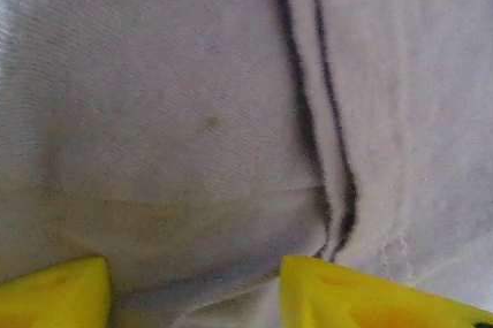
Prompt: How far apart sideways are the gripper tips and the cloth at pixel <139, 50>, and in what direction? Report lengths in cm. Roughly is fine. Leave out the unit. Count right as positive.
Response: -1

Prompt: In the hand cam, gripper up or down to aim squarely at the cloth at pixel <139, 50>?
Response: up

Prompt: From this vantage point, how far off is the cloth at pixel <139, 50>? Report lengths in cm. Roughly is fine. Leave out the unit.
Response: 8

